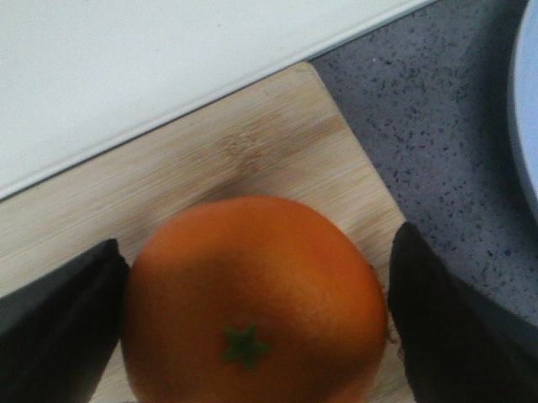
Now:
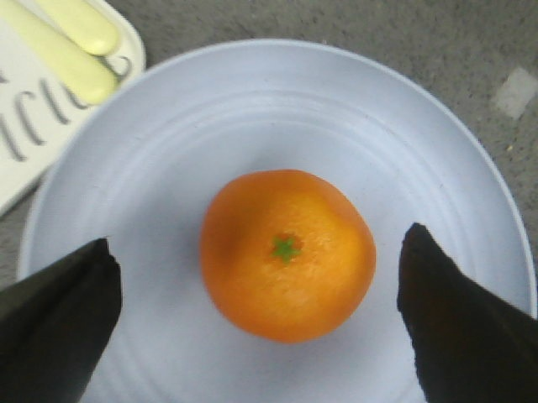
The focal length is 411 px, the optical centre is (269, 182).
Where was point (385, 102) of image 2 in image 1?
out of view
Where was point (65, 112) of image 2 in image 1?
out of view
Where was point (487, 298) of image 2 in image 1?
on the gripper
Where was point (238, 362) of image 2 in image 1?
out of view
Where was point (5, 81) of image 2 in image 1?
out of view
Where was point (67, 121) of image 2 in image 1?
out of view
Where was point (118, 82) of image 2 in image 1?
out of view
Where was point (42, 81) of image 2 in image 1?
out of view
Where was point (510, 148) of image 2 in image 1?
out of view
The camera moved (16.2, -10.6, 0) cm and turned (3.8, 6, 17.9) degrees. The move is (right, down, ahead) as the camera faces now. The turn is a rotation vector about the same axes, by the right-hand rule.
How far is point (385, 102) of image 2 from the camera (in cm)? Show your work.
In image 1: out of view, so can't triangulate
Depth ≈ 21.6 cm
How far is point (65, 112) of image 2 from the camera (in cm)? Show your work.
In image 1: out of view, so can't triangulate
Depth ≈ 22.1 cm
